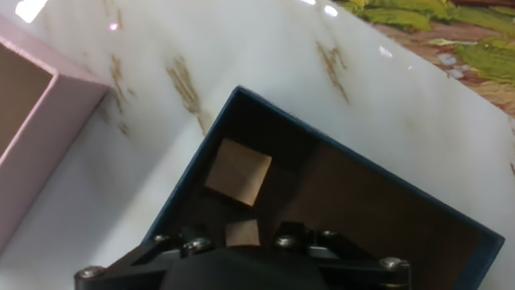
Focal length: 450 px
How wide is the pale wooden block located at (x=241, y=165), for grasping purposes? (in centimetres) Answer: Approximately 2.9 cm.
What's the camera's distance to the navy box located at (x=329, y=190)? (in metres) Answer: Depth: 0.287 m.
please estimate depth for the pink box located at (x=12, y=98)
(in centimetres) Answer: About 29.5 cm.
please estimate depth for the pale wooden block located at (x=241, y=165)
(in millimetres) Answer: Close to 261 mm.
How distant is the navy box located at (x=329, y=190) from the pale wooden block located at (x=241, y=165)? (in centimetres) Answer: Somewhere around 6.4 cm.
